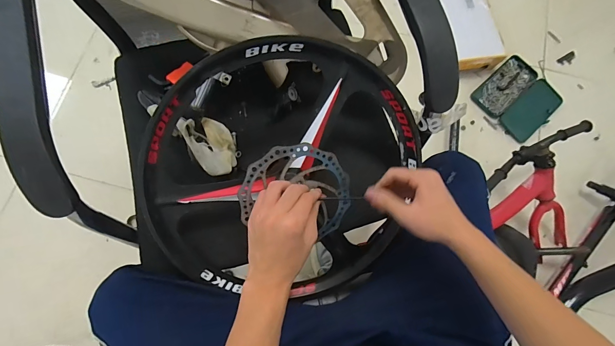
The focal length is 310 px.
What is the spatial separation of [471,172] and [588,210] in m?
0.748

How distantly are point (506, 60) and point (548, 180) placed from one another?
0.512 metres

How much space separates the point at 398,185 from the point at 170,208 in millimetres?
324

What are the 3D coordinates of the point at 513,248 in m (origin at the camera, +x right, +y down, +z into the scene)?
(0.586, 0.214, 0.897)

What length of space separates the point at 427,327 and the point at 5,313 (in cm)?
116.3

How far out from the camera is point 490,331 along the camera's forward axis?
1.544 feet

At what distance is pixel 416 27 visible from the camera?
405 millimetres

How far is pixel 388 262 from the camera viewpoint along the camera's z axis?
1.761ft

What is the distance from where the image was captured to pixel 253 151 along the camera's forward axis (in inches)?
22.58

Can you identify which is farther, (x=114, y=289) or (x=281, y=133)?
(x=281, y=133)

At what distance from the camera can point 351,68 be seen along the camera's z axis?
0.436 m

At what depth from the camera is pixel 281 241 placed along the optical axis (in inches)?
13.69

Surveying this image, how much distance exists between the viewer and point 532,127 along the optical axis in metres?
1.082

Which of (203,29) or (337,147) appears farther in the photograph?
(337,147)

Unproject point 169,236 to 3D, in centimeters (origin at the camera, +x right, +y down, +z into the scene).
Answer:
(-20.3, 9.3, 46.2)

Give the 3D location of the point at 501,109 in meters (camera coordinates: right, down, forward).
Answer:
(0.676, -0.221, 1.096)

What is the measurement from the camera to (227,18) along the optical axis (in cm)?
45.4

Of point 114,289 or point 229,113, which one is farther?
point 229,113

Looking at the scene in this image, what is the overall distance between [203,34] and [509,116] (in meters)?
1.051

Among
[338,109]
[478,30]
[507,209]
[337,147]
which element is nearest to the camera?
[338,109]

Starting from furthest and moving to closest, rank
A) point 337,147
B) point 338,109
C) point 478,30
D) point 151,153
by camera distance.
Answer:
point 478,30 → point 337,147 → point 338,109 → point 151,153

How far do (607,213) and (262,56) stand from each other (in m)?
1.164

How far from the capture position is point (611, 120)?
1219 millimetres
